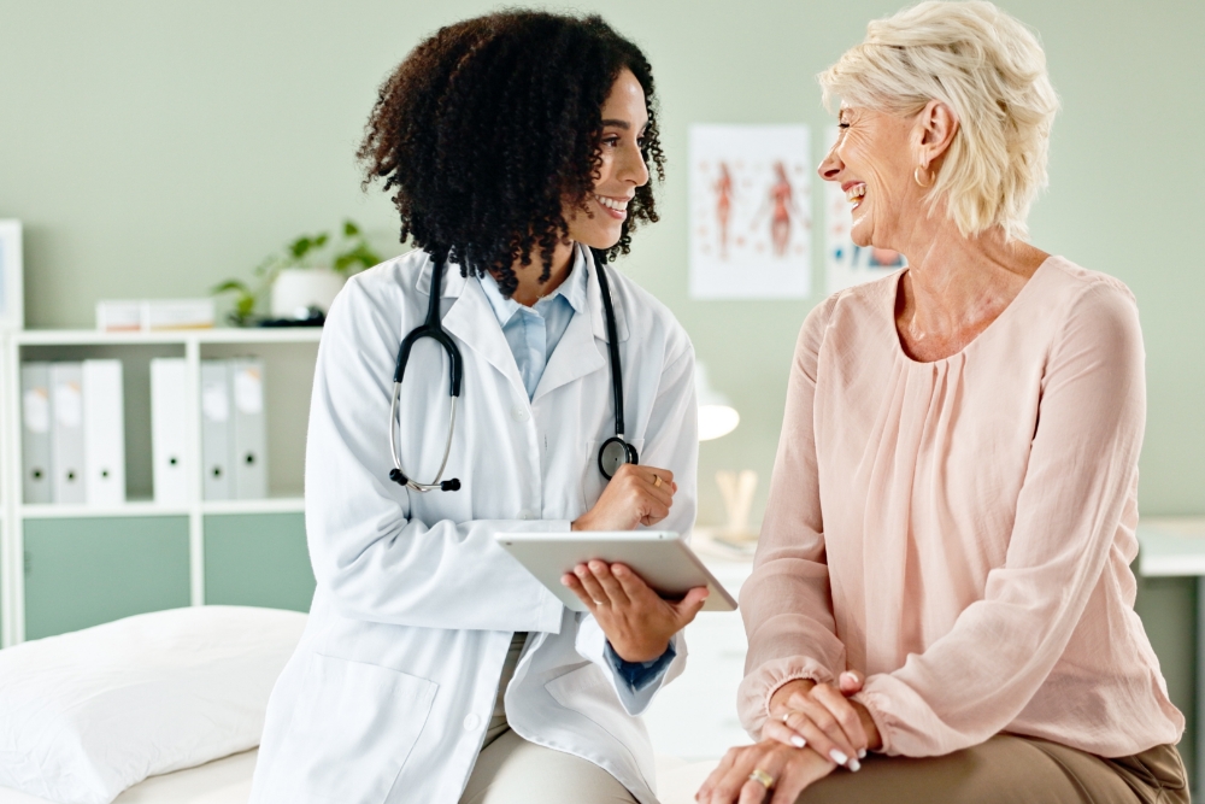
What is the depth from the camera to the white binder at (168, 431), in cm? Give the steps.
Edge pixels: (168, 358), (170, 503)
True size across the view ≈ 36.0 cm
Apparent size = √((170 − 168)² + (503 − 358)²) = 145 px
Focal length ≈ 1100 px
Depth = focal length × true size ÷ apparent size = 1100 × 36.0 ÷ 145 = 273.1 cm
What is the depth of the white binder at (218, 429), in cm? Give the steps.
Edge pixels: (215, 360), (218, 500)
True size across the view ≈ 34.7 cm
Apparent size = √((218 − 215)² + (500 − 360)²) = 140 px
Depth = focal length × true size ÷ apparent size = 1100 × 34.7 ÷ 140 = 272.6 cm
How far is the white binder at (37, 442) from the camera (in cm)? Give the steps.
Edge pixels: (34, 362), (37, 503)
True size across the view ≈ 34.6 cm
Apparent size = √((37 − 34)² + (503 − 362)²) = 141 px
Depth = focal length × true size ÷ apparent size = 1100 × 34.6 ÷ 141 = 269.9 cm
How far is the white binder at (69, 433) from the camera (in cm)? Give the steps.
Edge pixels: (66, 362), (68, 503)
True size across the view ≈ 35.0 cm
Apparent size = √((68 − 66)² + (503 − 362)²) = 141 px
Depth = focal length × true size ÷ apparent size = 1100 × 35.0 ÷ 141 = 273.0 cm
